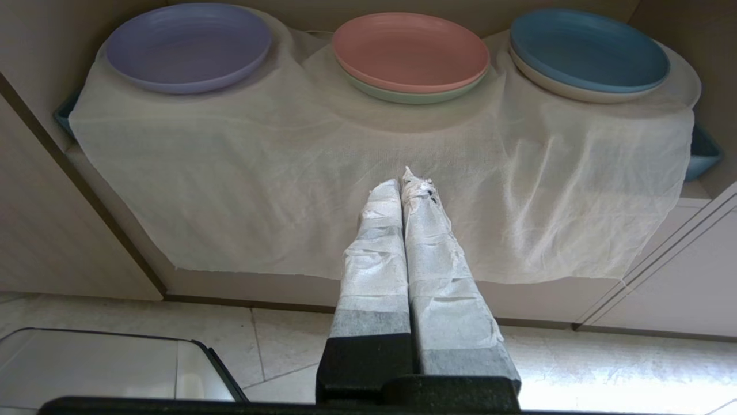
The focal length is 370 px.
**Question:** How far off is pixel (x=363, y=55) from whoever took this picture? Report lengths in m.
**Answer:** 0.481 m

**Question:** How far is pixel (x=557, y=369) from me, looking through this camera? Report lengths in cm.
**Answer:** 70.8 cm

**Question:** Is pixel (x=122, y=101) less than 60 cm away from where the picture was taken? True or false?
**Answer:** true

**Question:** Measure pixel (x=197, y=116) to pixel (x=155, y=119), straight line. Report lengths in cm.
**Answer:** 4.6 cm

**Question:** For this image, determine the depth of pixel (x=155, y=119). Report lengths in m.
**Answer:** 0.411 m

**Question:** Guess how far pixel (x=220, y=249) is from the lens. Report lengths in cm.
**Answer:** 56.6 cm

